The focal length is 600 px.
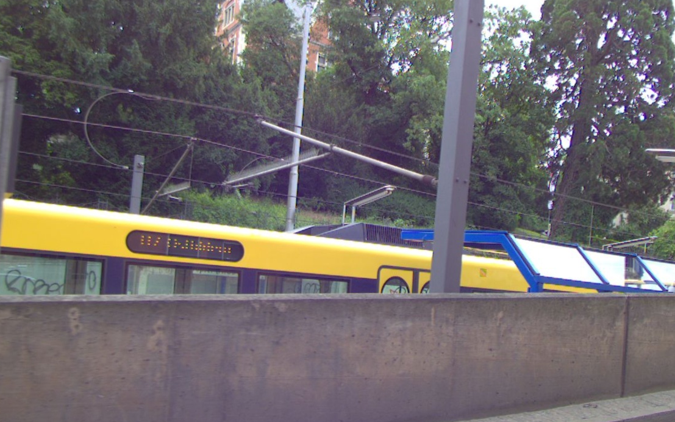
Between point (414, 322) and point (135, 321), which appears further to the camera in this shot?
point (414, 322)

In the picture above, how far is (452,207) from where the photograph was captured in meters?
5.54

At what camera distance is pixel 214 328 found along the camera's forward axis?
13.0 ft

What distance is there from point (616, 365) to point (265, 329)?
4.30 metres

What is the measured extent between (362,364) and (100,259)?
3527 millimetres

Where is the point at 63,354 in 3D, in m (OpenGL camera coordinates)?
(-1.62, -0.81, -3.42)

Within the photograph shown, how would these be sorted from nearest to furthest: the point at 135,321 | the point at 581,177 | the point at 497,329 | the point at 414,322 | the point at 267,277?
the point at 135,321, the point at 414,322, the point at 497,329, the point at 267,277, the point at 581,177

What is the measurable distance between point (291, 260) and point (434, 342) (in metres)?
3.24

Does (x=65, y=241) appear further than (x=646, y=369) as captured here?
No

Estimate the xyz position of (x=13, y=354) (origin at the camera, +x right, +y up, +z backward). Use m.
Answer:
(-1.85, -0.78, -3.29)

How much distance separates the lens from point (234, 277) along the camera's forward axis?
7.44 metres

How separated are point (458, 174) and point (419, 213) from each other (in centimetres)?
3212

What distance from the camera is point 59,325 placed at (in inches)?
135

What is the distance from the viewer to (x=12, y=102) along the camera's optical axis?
147 inches

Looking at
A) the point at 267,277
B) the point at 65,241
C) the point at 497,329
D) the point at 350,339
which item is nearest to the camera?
the point at 350,339

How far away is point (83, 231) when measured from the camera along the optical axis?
656 cm

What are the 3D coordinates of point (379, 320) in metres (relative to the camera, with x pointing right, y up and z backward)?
(0.33, -0.84, -4.75)

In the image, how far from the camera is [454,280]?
18.1 ft

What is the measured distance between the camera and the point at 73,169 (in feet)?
75.2

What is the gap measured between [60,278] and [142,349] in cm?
579

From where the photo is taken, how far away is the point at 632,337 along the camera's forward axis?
666cm

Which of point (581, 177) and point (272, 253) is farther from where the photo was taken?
point (581, 177)

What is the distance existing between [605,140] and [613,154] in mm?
3005
